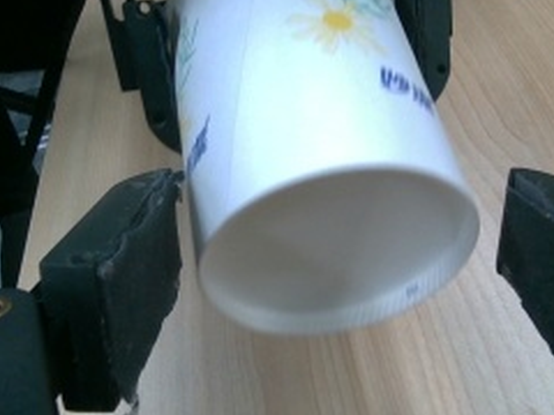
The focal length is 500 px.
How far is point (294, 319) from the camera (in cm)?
11.3
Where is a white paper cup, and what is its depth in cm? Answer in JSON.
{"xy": [335, 224], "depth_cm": 9.8}
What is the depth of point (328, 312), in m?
0.11
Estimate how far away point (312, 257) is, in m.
0.10
